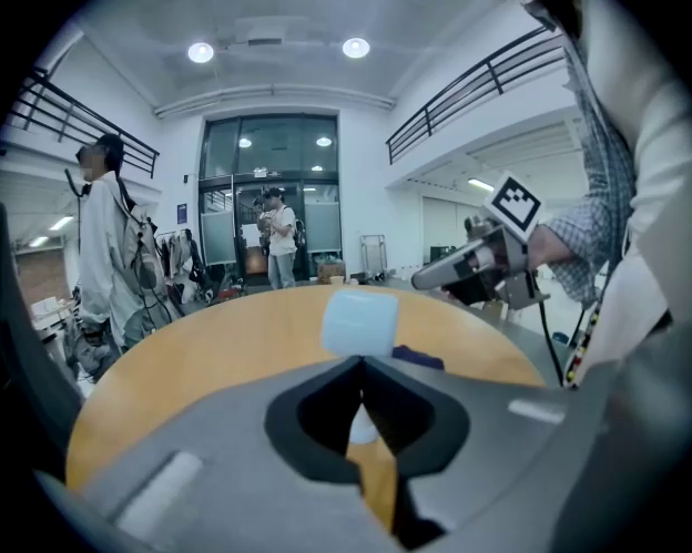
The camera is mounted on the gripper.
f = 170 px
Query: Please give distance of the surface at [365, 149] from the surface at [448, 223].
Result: approx. 296 centimeters
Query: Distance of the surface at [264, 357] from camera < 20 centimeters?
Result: nope
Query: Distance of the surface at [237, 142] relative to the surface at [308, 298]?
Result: approx. 444 centimeters
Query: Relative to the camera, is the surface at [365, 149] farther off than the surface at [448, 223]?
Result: nope
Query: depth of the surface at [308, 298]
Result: approx. 64 centimeters
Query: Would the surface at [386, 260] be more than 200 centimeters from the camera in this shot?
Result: yep
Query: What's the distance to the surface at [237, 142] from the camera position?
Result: approx. 279 centimeters
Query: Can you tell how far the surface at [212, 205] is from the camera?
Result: approx. 305 centimeters
